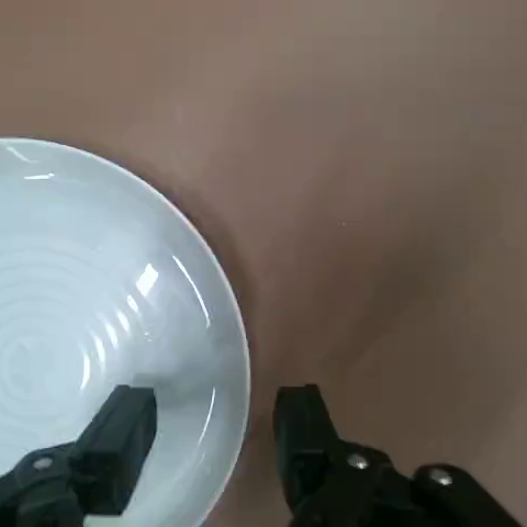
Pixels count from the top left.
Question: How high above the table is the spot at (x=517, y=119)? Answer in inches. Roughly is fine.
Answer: 0

